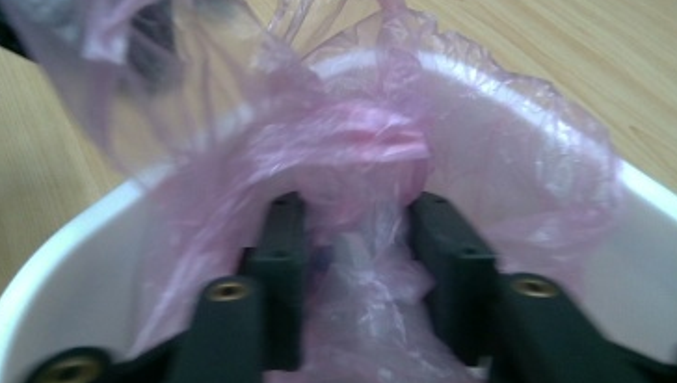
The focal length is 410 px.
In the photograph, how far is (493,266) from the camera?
0.072m

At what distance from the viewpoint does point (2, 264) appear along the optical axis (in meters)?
0.235

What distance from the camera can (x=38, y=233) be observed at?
246mm

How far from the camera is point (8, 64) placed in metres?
0.316

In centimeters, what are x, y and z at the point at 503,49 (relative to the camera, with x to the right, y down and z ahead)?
(13.2, -11.4, 33.1)

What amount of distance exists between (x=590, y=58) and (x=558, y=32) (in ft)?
0.114

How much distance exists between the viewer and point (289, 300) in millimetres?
69

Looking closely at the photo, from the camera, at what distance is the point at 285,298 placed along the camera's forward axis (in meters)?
0.069

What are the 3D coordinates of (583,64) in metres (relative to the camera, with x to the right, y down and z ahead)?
(0.191, -0.100, 0.324)

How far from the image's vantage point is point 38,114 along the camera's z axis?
0.961ft

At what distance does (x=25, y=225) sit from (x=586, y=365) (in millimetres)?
304

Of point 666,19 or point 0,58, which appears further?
point 666,19

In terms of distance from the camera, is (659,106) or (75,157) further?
(659,106)

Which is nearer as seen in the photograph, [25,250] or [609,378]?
[609,378]

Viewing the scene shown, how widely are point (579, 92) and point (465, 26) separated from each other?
10.3 centimetres

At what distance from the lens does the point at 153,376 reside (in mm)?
58

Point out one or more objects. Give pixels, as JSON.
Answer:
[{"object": "bin", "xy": [51, 283]}]
